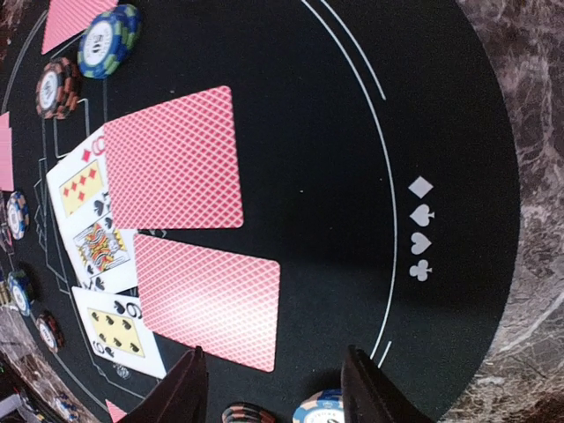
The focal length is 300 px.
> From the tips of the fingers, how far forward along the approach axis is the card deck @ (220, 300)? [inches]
1.9 inches.
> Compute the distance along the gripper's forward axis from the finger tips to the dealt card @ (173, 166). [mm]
74 millimetres.
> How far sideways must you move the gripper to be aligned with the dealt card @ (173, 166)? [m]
Left: 0.050 metres.
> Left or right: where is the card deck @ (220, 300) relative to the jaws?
Left.
